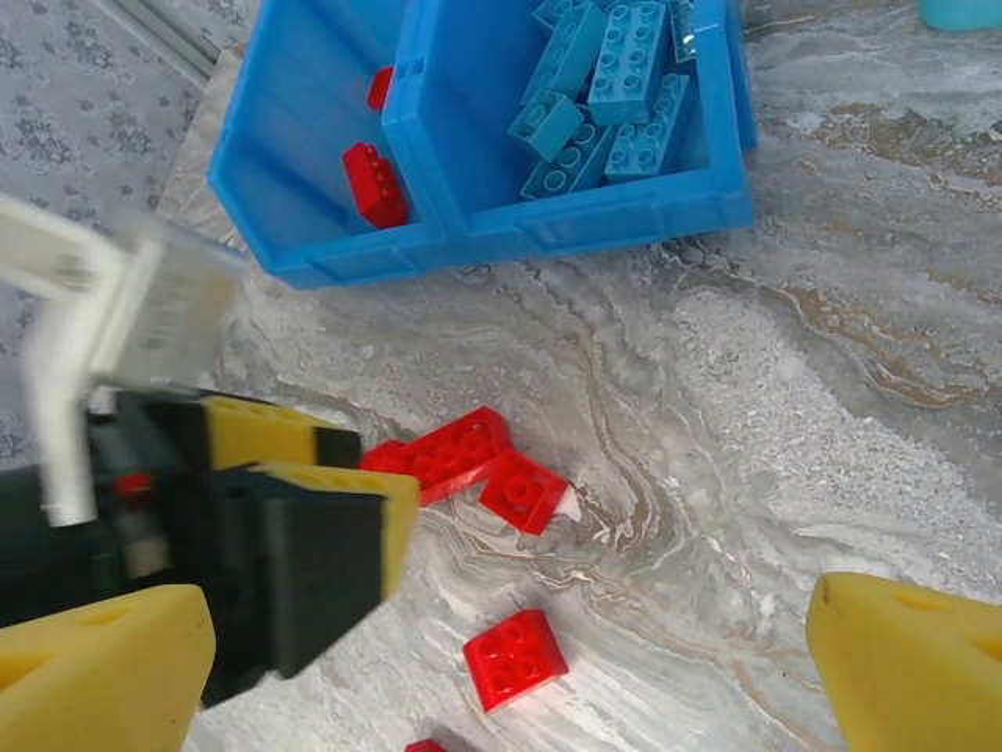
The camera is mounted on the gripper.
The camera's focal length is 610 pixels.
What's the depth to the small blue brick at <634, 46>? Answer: Roughly 32.9 centimeters
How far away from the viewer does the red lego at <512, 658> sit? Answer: Roughly 28.3 centimeters
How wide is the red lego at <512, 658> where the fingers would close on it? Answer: Roughly 4.3 centimeters
